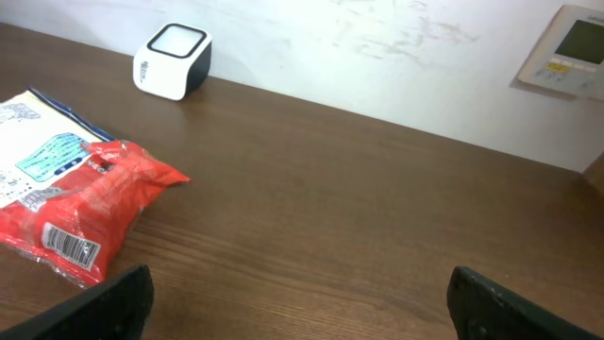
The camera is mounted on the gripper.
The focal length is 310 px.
Q1. Moving the white bag at (39, 150) which way, left or right, would make it more off-centre in the picture?
A1. left

Q2. If the gripper needs to retreat from the red packet at (85, 212), does it go left or right from the camera's viewpoint?
A2. right

